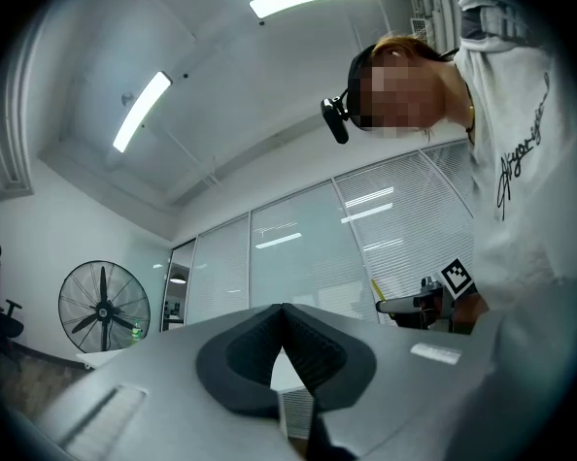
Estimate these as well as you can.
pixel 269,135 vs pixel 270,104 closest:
Pixel 270,104
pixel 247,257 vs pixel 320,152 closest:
Pixel 247,257
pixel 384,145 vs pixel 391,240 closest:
Pixel 391,240
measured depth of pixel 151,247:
207cm
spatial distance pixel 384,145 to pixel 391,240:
130cm
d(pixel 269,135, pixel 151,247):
286cm
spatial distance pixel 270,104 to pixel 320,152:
100cm
